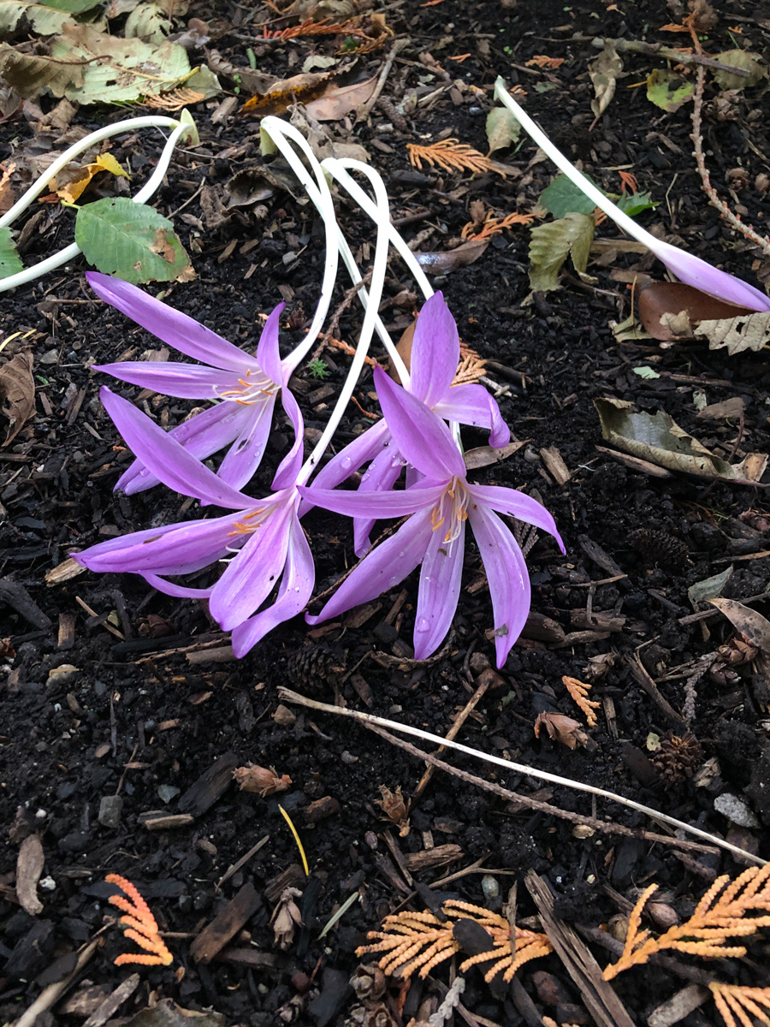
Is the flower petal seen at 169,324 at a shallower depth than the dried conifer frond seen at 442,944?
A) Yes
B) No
B)
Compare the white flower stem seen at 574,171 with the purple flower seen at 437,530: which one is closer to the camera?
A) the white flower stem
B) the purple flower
B)
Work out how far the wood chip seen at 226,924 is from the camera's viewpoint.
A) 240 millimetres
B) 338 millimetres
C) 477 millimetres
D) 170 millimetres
A)
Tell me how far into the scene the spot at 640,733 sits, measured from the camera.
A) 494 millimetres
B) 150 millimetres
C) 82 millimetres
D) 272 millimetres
D)
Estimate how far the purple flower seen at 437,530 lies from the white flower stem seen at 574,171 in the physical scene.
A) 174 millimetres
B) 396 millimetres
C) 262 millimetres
A)
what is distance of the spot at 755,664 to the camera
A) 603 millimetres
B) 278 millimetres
B)
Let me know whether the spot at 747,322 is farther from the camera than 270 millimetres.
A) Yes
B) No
A)
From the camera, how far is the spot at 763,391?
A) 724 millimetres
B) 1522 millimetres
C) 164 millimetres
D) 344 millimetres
D)
